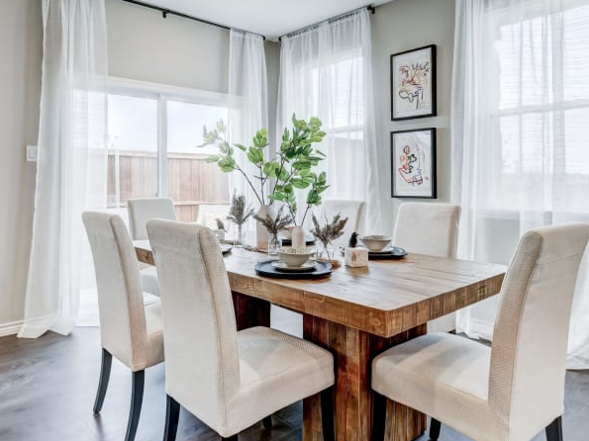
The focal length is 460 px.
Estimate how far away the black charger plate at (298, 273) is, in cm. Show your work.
Edges: (254, 269), (332, 270)
Physical size ≈ 30.6 cm
Apparent size = √((332 - 254)² + (270 - 269)²) = 78 px
Distance from the camera = focal length · physical size / apparent size = 460 · 30.6 / 78 = 180.5 cm
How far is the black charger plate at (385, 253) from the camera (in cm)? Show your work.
Edges: (368, 253), (407, 253)
Physical size ≈ 18.9 cm
Apparent size = 407 - 368 = 39 px
Distance from the camera = focal length · physical size / apparent size = 460 · 18.9 / 39 = 222.9 cm
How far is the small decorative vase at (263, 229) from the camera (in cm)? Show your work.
Edges: (263, 205), (264, 250)
Physical size ≈ 25.0 cm
Apparent size = √((264 - 263)² + (250 - 205)²) = 45 px
Distance from the camera = focal length · physical size / apparent size = 460 · 25.0 / 45 = 255.6 cm
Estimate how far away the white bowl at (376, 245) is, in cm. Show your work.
Edges: (360, 241), (391, 241)
Physical size ≈ 15.4 cm
Apparent size = 391 - 360 = 31 px
Distance from the camera = focal length · physical size / apparent size = 460 · 15.4 / 31 = 228.5 cm
